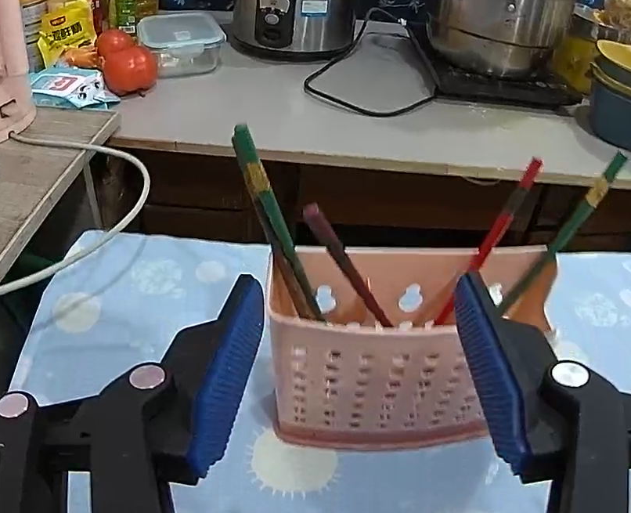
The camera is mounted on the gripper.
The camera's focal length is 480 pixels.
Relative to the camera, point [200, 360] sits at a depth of 9.3 cm.
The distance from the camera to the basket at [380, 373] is 27.9 cm.
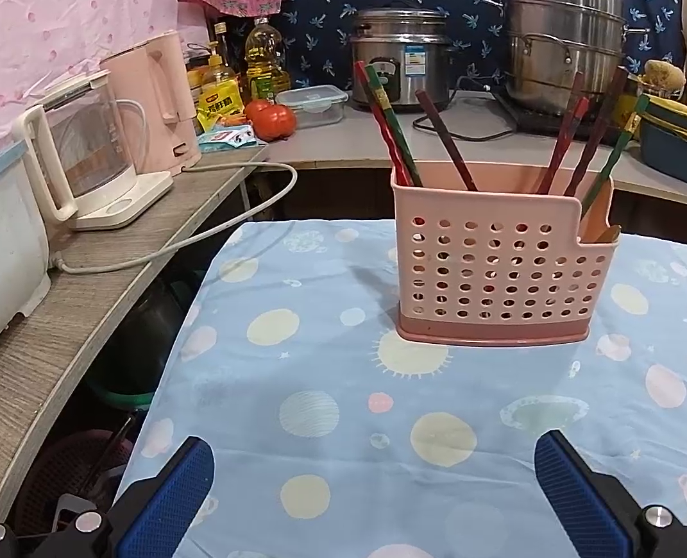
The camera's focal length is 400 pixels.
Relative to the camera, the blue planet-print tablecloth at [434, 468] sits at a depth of 24.4 cm.
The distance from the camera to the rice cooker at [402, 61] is 77.8 cm.
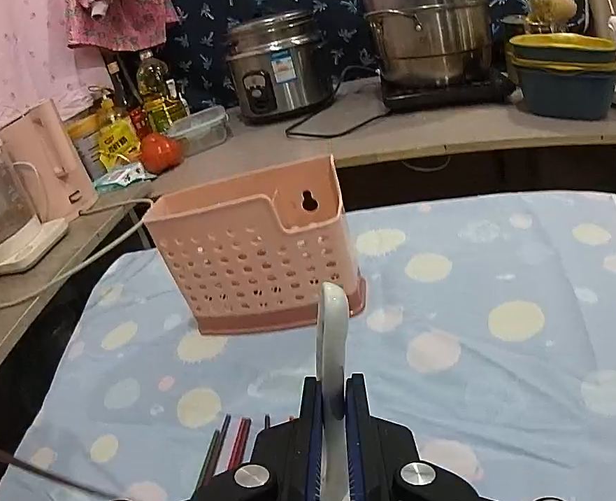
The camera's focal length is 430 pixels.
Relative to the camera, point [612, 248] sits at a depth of 39.2 cm.
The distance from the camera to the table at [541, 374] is 29.3 cm.
